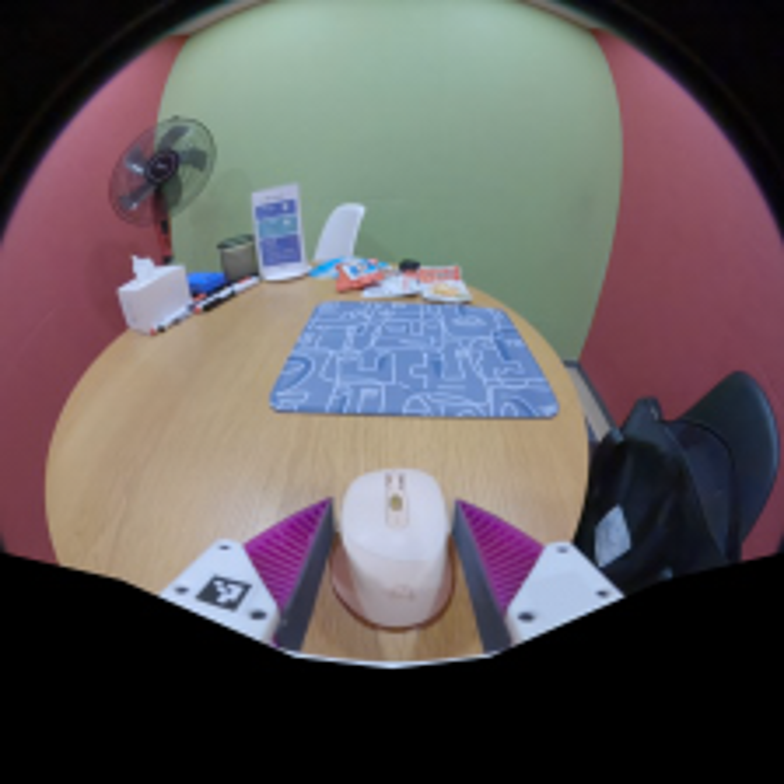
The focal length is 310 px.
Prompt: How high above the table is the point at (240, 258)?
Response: 2.2 in

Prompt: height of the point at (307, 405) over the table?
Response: 0.0 in

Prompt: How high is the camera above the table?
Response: 7.9 in

